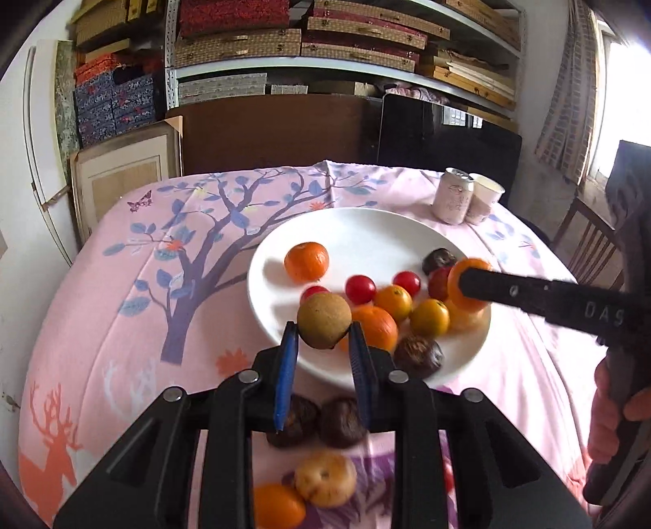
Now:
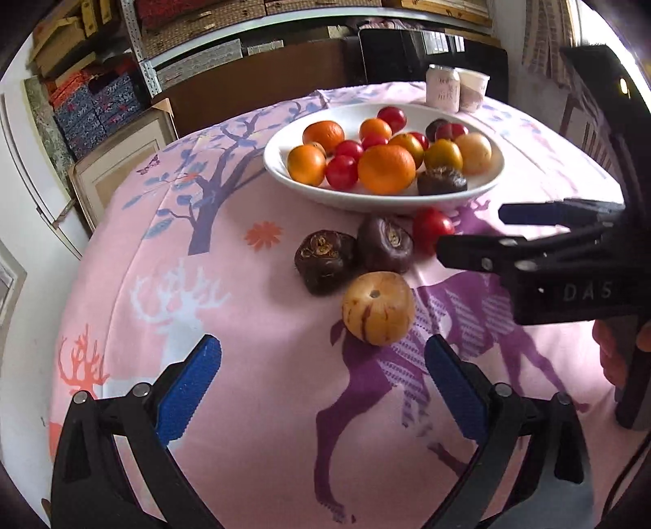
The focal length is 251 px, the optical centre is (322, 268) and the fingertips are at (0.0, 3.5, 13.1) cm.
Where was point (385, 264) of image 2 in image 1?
[339, 443]
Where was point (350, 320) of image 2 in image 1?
[300, 490]
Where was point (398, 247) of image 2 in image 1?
[354, 429]
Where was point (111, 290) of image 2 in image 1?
[85, 360]
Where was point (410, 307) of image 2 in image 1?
[350, 487]
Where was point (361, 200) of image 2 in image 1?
[330, 380]
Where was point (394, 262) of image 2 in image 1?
[347, 441]
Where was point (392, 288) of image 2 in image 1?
[339, 472]
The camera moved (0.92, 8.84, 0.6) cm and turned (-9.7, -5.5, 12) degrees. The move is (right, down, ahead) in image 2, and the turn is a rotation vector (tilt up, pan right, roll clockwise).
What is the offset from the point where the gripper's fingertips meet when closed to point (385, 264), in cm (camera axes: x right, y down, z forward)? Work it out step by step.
Same point in image 1: (339, 443)
Lens distortion: too large to triangulate
Depth ≈ 14.6 cm
Right of the camera = (x − centre x) × depth / focal length = (385 − 322) × 14.6 / 251 = 3.7 cm
Down from the camera = (y − centre y) × depth / focal length = (264 − 268) × 14.6 / 251 = -0.2 cm
Offset = (right, down, depth) − fingertips = (3.7, -0.2, 14.6) − (0.0, 3.5, 13.1) = (3.7, -3.7, 1.5) cm
If I closed now, would that point be between the fingertips? no
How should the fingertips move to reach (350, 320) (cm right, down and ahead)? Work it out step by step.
Same point in image 1: (300, 490)
Lens distortion: too large to triangulate
Depth ≈ 12.1 cm
Right of the camera = (x − centre x) × depth / focal length = (350 − 322) × 12.1 / 251 = 1.3 cm
Down from the camera = (y − centre y) × depth / focal length = (320 − 268) × 12.1 / 251 = 2.5 cm
Offset = (right, down, depth) − fingertips = (1.3, 2.5, 12.1) − (0.0, 3.5, 13.1) = (1.3, -1.0, -1.0) cm
If I closed now, would that point be between the fingertips? maybe
